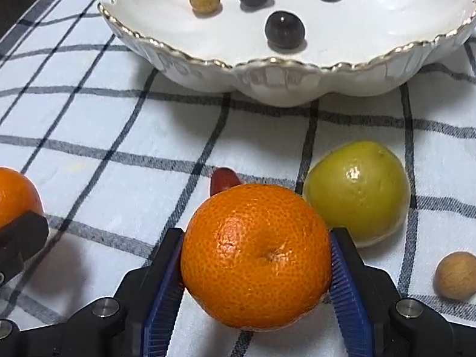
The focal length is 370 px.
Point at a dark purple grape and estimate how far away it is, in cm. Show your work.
Pixel: (282, 29)
Endpoints: (264, 30), (304, 30)
Span in pixels = 304 − 264 = 40 px
Actual span ≈ 2.7 cm
Distance = focal length × actual span ÷ span in pixels = 370 × 2.7 ÷ 40 = 25.0 cm
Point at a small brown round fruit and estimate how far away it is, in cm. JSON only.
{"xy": [461, 275], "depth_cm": 13.2}
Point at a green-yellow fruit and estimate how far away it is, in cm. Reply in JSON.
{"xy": [357, 187], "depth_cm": 14.3}
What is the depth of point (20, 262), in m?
0.117
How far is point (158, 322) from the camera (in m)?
0.075
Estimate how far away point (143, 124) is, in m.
0.234
